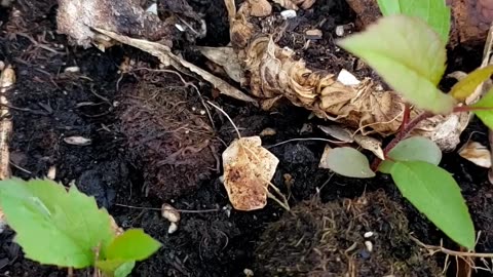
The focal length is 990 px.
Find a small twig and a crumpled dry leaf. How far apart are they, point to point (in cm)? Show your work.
Small twig: at (173, 209), depth ≈ 32.5 cm
Crumpled dry leaf: at (248, 172), depth ≈ 32.4 cm
Difference across the image ≈ 2.7 cm
Depth difference = 32.5 − 32.4 = 0.1 cm
Straight-line distance = √(difference across the image² + depth difference²) = √(2.7² + 0.1²) = 2.7 cm
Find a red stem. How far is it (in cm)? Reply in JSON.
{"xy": [401, 136], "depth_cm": 30.8}
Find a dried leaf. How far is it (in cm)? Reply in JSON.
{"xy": [179, 63], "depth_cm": 34.5}
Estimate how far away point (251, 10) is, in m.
0.339
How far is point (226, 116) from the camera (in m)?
0.337
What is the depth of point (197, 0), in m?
0.365
